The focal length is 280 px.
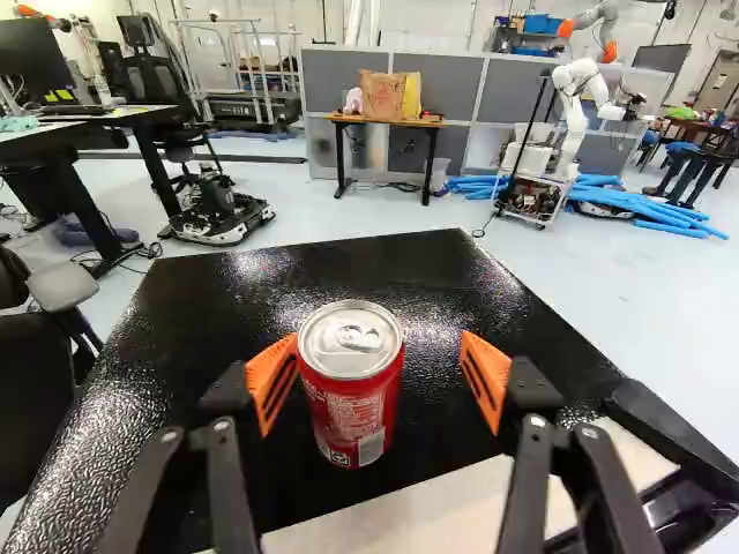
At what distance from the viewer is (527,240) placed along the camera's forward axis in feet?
7.45

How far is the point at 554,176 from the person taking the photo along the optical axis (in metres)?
2.27

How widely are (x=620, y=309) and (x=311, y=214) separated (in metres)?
2.36

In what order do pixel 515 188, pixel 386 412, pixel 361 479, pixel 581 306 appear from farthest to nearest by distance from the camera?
pixel 515 188 > pixel 581 306 > pixel 361 479 > pixel 386 412

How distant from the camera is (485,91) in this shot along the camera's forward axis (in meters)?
2.54

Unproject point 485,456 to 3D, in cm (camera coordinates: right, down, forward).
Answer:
(7.5, 12.0, 19.6)

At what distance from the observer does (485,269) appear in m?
0.39

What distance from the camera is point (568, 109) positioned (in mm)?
2036

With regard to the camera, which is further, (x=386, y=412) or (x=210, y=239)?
(x=210, y=239)

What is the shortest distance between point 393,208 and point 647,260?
209.9 cm

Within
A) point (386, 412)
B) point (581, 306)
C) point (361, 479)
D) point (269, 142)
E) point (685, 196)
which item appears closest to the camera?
point (386, 412)

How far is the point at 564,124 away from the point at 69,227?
3925 millimetres

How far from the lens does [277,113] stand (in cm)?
493.1

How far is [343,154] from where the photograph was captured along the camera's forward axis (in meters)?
2.73

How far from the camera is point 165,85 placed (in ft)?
6.36

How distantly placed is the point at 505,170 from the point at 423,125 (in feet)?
2.77

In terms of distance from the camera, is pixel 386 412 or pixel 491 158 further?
pixel 491 158

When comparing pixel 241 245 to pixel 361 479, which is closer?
pixel 361 479

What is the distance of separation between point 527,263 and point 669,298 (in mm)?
866

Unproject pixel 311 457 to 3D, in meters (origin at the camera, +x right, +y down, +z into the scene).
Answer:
(-0.048, 0.118, 0.192)

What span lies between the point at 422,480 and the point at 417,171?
3210 millimetres

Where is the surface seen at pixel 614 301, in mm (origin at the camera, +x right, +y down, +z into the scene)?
(1434, 80, 1667)

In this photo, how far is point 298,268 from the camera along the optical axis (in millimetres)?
371
